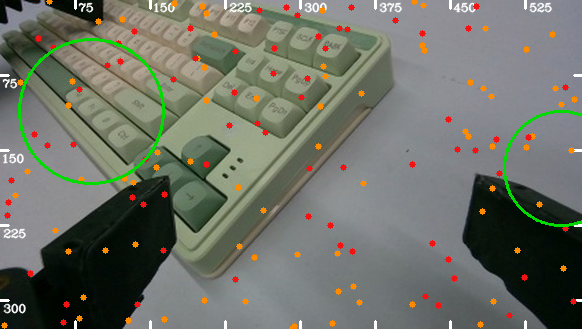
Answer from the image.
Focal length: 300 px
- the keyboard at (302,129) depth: 5.6 inches
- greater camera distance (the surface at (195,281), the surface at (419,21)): the surface at (419,21)
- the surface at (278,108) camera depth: 5.7 inches
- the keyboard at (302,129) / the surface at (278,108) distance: 0.6 inches
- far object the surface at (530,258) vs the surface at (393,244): the surface at (393,244)
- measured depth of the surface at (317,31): 7.1 inches
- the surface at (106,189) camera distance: 7.1 inches
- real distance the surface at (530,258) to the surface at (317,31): 6.1 inches
